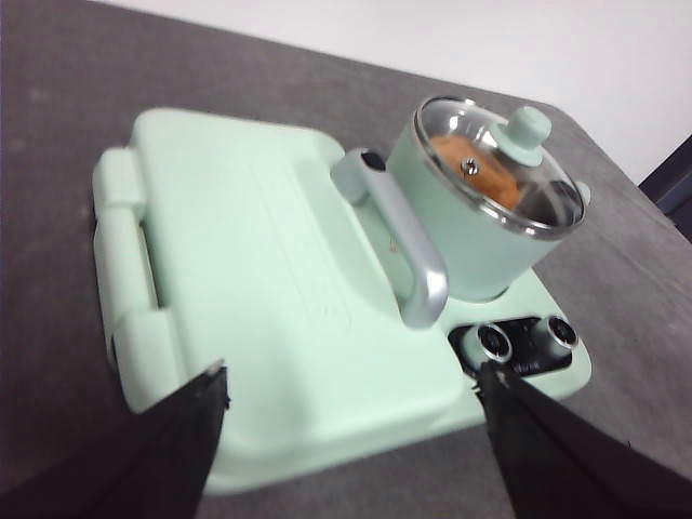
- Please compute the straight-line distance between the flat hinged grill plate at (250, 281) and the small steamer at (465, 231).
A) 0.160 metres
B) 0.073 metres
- A)
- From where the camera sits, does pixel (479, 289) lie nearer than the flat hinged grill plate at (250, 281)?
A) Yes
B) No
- B)
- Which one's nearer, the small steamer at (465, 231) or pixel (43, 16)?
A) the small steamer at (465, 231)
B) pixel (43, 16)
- A)
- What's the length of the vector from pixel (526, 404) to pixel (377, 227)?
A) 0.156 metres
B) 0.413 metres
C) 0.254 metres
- C)
